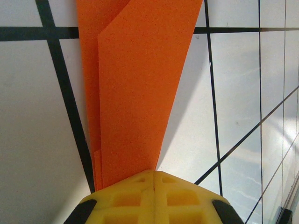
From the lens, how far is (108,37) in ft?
0.229

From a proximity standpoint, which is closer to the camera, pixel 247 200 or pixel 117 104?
pixel 117 104

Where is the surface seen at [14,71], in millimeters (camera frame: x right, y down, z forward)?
(-41, -13, 55)

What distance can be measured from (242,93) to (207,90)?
0.062m

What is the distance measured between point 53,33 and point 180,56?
6.2 centimetres

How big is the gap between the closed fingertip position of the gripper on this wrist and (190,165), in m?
0.039

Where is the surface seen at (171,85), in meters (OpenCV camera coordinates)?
(0.012, -0.014, 0.096)

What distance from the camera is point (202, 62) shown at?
0.122 metres

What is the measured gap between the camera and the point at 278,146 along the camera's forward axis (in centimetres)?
27.3

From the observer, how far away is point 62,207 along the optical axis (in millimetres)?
68

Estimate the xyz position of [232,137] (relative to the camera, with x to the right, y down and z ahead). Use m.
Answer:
(0.074, 0.022, 0.162)

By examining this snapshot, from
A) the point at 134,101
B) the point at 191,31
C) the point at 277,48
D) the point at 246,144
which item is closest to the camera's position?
the point at 134,101

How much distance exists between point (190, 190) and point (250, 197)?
7.14 inches

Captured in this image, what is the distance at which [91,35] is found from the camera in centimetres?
6.8

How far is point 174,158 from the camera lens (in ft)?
0.361

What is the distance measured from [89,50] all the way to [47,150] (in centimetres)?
3.8

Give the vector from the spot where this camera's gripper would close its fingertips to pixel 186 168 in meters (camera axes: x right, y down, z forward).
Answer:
(0.023, 0.001, 0.025)

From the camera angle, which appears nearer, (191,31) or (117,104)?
(117,104)

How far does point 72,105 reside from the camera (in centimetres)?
6.8

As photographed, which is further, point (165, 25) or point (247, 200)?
point (247, 200)

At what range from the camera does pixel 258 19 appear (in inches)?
7.17

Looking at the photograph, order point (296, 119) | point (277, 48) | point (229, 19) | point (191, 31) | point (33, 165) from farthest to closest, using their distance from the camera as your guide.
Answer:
point (296, 119)
point (277, 48)
point (229, 19)
point (191, 31)
point (33, 165)

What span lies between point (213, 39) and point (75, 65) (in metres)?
0.100

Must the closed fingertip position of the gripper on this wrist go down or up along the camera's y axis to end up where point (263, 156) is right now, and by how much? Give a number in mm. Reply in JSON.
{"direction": "down", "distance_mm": 20}

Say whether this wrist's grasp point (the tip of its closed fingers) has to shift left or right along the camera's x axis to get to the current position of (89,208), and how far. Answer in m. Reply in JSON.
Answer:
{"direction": "left", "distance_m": 0.020}

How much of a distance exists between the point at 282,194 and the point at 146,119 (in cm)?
36.6

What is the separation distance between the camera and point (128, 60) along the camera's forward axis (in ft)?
0.252
